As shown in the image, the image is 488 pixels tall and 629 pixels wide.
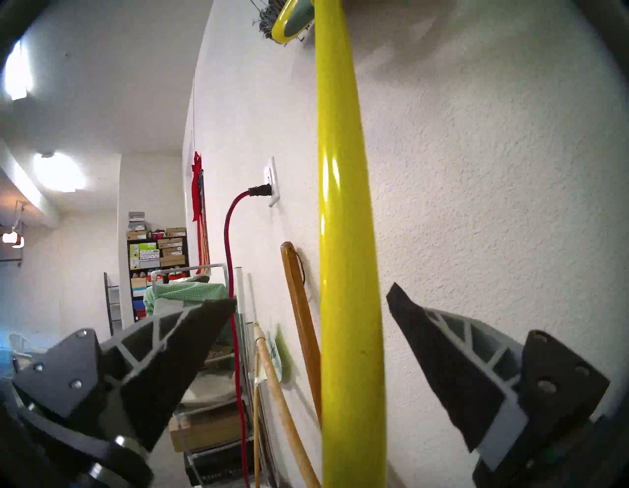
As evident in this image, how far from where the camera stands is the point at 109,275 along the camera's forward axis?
4.479 meters

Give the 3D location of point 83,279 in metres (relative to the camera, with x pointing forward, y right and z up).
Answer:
(4.205, -4.757, -0.842)

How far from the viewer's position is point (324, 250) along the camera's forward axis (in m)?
0.097

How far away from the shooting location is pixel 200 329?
0.287 ft

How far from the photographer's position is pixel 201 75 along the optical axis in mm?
1803

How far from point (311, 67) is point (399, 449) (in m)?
0.672

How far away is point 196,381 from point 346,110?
1077 millimetres

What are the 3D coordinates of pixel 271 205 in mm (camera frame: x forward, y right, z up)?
(629, -106, 88)

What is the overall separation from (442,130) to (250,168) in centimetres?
63.3

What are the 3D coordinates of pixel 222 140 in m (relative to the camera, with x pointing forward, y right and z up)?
(1.090, -0.416, 0.467)

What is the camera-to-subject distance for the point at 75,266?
13.689 ft

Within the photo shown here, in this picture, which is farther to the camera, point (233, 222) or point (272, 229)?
point (233, 222)

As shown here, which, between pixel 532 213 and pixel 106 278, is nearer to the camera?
pixel 532 213

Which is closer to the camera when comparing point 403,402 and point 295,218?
point 403,402

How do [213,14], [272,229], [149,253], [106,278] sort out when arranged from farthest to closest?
[106,278] → [149,253] → [213,14] → [272,229]

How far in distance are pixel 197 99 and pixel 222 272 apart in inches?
73.15

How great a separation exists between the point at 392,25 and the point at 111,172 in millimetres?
4808

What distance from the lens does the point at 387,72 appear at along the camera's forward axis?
0.291 m

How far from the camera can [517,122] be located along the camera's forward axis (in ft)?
0.574

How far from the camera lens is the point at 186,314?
0.084 meters

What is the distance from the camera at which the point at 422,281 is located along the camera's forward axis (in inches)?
10.69

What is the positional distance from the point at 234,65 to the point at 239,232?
2.311 feet

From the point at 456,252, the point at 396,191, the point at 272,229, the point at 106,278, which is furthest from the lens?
the point at 106,278
